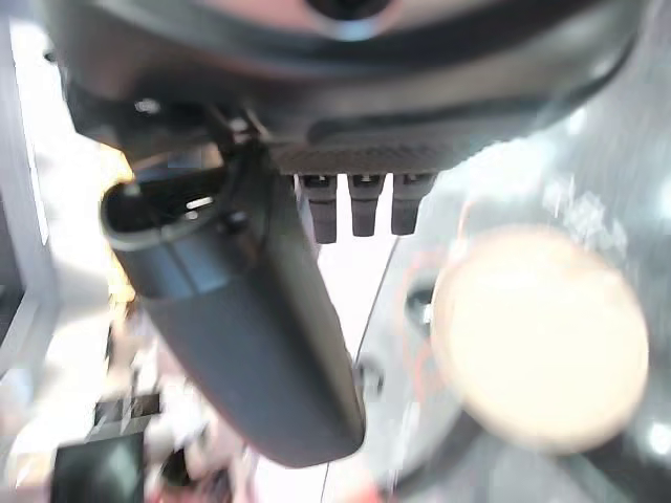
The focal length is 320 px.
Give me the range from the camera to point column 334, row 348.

9.1 cm

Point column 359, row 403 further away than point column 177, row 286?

Yes

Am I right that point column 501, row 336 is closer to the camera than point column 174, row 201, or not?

No

